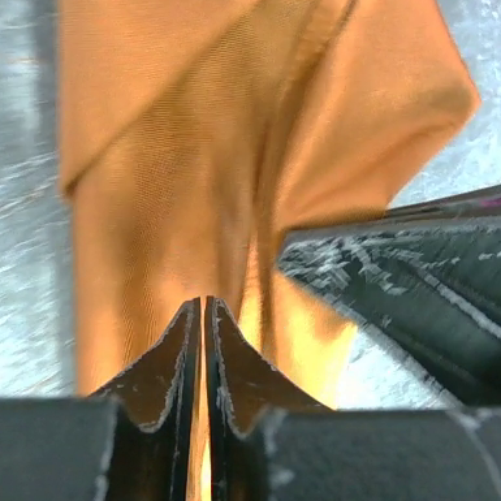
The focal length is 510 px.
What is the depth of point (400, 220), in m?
0.135
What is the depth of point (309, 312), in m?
0.165
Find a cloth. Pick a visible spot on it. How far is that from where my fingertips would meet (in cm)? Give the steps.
Where the fingertips would meet: pixel (202, 311), depth ≈ 14.9 cm
Cloth: pixel (259, 83), depth ≈ 16.3 cm
Ahead = object depth - fingertip depth = 16.3 - 14.9 = 1.4 cm
Right of the fingertips ≈ 1.8 cm
Down from the fingertips ≈ -7.1 cm
Distance = sqrt(ahead^2 + right^2 + down^2) = sqrt(1.4^2 + 1.8^2 + (-7.1)^2) = 7.5 cm
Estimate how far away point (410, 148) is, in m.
0.157
